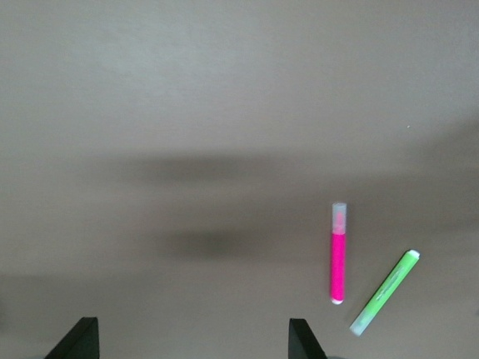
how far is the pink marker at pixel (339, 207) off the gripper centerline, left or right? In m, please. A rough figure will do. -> 0.16 meters to the right
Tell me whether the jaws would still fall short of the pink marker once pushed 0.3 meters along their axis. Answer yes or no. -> no
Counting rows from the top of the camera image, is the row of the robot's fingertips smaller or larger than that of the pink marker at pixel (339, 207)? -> larger
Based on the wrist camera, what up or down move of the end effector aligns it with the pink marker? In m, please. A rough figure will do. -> 0.04 meters up
